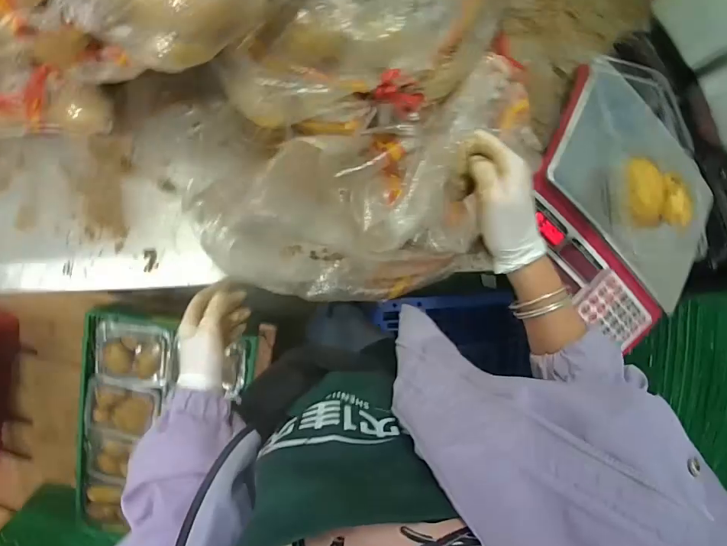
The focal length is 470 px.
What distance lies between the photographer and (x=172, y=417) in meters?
0.394

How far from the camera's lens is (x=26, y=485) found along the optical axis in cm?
112.7

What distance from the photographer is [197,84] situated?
1.743 feet

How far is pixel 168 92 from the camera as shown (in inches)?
20.70

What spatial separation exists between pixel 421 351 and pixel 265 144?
30.5cm

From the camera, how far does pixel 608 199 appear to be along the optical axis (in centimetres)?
53.6

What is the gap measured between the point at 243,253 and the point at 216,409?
178 mm

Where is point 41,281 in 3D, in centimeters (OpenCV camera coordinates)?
(-40.6, 1.3, 49.6)

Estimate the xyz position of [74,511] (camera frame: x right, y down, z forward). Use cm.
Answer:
(-70.9, 63.6, 93.0)

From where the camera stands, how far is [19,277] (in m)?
0.491

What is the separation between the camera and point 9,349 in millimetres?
1023

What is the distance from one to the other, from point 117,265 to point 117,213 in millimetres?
67

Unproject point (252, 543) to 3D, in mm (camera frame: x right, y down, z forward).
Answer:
(-57, 162, 240)

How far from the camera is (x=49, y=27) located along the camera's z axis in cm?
24.6

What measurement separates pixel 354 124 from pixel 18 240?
0.454m

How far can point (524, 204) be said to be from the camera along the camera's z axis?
37.5cm
